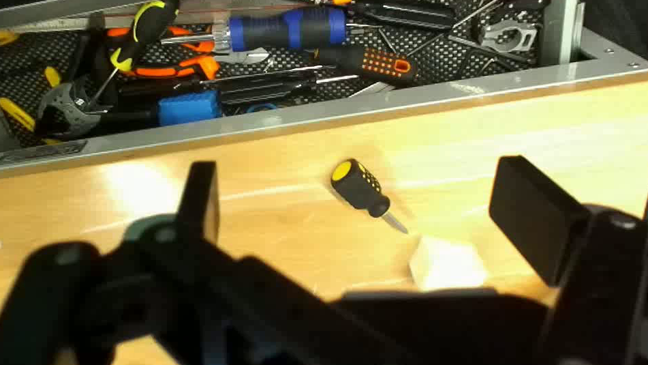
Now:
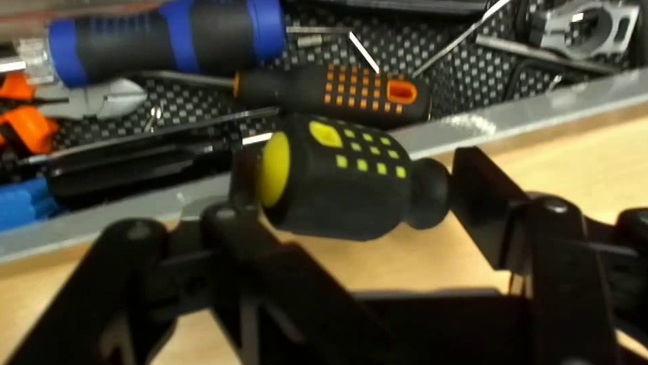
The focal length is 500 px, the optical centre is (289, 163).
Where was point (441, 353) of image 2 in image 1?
on the gripper
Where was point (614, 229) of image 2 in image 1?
on the gripper
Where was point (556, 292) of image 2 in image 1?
on the gripper
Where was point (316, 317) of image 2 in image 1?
on the gripper
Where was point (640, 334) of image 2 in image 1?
on the gripper
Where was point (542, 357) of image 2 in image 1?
on the gripper
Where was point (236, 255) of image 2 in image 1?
on the gripper
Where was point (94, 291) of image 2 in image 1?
on the gripper
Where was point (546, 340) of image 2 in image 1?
on the gripper
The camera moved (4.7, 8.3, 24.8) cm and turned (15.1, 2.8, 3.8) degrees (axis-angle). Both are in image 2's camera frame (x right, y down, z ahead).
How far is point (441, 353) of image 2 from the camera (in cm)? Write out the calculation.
Same point in image 1: it moves with the camera, so can't triangulate
Depth: about 8.1 cm
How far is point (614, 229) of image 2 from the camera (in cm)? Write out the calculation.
Same point in image 1: it moves with the camera, so can't triangulate
Depth: about 12.0 cm
